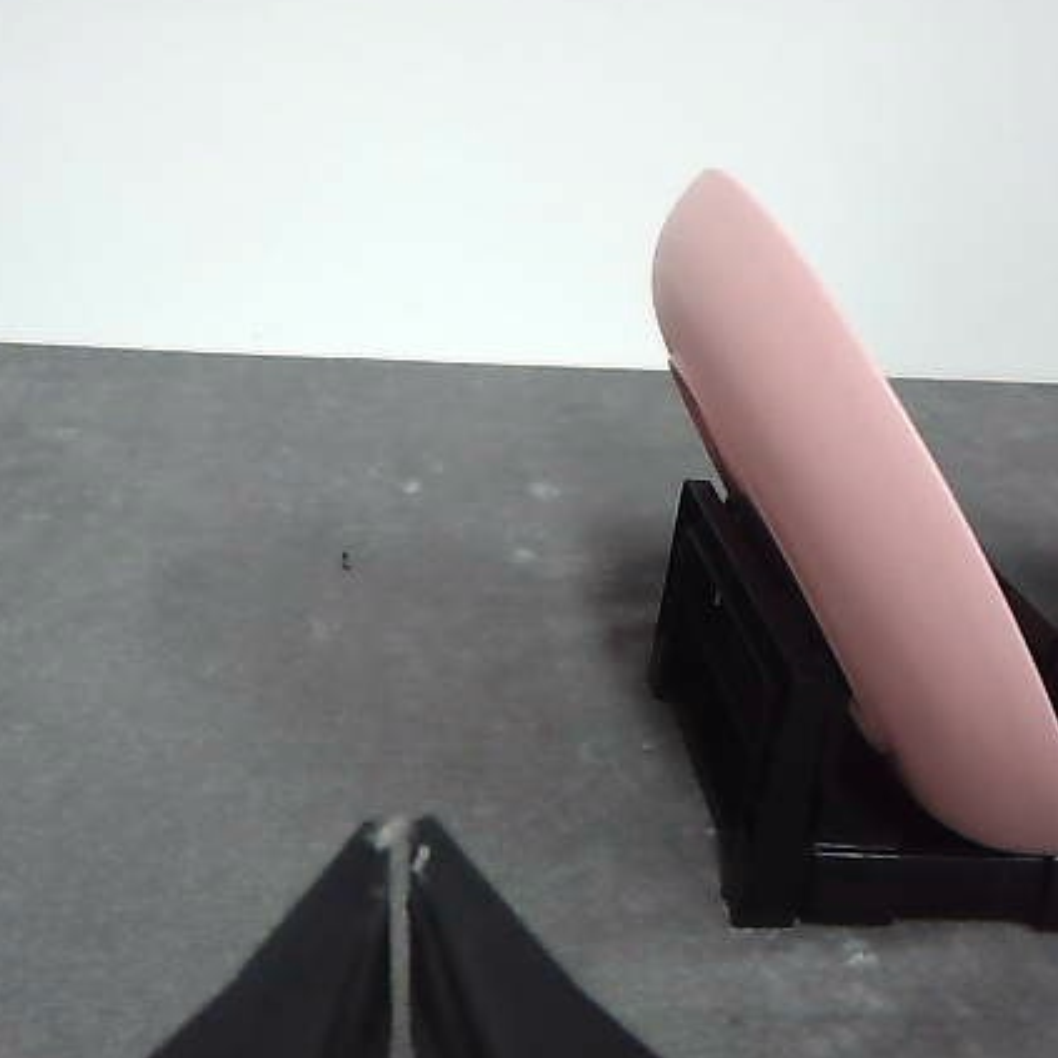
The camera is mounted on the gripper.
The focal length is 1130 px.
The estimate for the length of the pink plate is 0.172 m.
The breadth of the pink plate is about 0.038 m.
